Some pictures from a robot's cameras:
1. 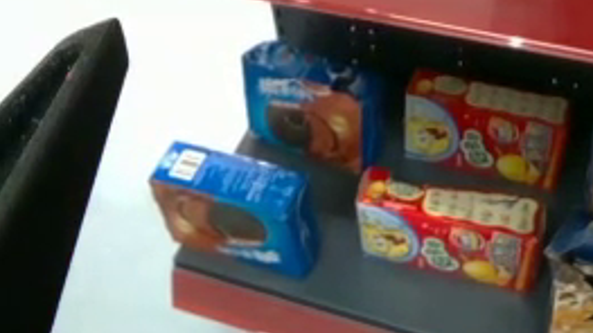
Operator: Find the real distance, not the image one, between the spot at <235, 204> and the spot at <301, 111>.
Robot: roughly 12.4 cm
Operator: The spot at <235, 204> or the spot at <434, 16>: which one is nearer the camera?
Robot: the spot at <434, 16>
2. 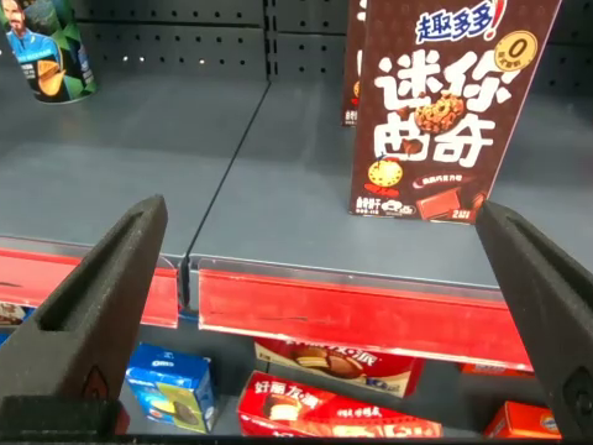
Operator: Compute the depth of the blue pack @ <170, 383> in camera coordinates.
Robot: roughly 49.6 cm
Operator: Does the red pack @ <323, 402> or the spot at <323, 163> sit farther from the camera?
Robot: the red pack @ <323, 402>
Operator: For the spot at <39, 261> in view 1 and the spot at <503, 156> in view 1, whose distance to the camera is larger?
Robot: the spot at <503, 156> in view 1
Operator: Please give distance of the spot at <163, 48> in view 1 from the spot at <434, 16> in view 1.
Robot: roughly 147.0 cm
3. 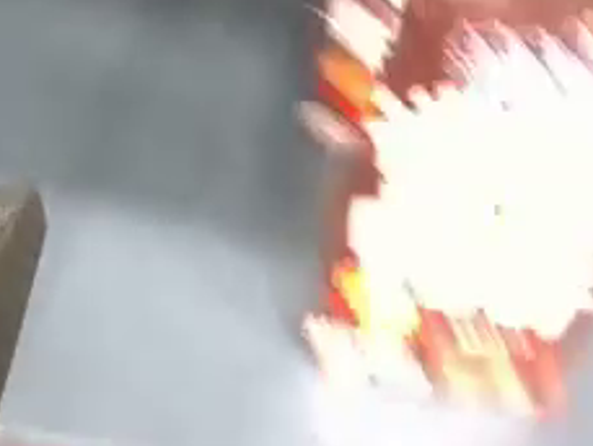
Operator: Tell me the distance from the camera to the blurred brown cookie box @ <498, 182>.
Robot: roughly 24.6 cm
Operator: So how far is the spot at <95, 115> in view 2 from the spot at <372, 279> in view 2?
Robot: roughly 33.2 cm
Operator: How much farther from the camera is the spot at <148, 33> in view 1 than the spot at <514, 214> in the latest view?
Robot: 147.9 cm
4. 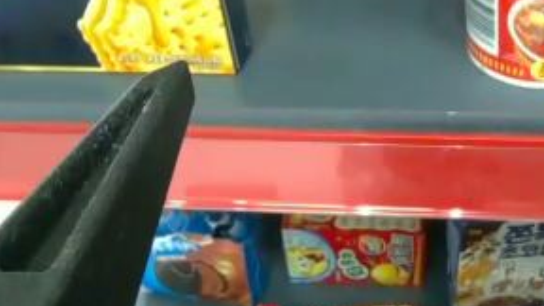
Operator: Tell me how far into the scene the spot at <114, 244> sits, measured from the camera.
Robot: roughly 9.8 cm
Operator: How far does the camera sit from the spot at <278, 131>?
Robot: roughly 28.9 cm
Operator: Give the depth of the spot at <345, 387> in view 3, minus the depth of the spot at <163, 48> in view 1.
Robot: -142.6 cm
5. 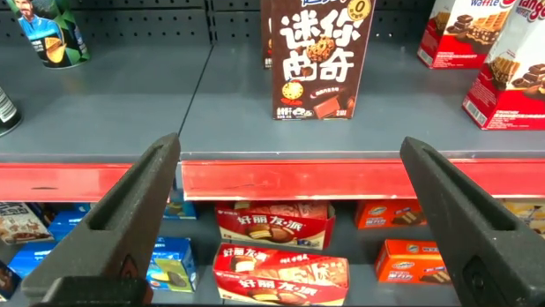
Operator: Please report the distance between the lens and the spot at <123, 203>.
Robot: roughly 8.5 cm
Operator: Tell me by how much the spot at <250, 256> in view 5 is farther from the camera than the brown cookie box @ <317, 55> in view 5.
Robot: roughly 25.5 cm
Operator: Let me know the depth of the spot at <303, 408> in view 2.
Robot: roughly 49.0 cm
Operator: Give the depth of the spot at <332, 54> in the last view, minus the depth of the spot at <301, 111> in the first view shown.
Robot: -44.2 cm
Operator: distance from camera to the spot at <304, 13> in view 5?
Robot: roughly 25.1 cm
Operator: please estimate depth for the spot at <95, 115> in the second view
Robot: roughly 41.0 cm
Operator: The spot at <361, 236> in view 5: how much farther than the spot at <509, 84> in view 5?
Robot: roughly 40.0 cm
